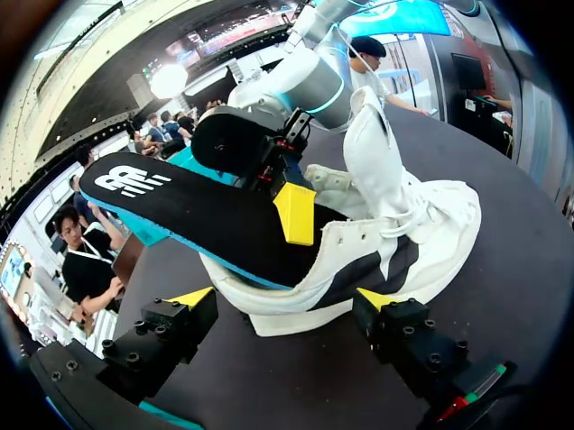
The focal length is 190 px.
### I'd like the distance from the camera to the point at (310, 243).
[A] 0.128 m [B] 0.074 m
A

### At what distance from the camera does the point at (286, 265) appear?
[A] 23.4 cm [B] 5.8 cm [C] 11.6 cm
C

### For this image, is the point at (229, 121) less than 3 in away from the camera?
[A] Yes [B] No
B

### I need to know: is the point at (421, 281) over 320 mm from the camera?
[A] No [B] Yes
A

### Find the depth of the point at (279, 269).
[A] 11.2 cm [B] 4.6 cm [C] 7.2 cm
A

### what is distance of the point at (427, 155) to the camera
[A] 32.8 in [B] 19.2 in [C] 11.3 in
C

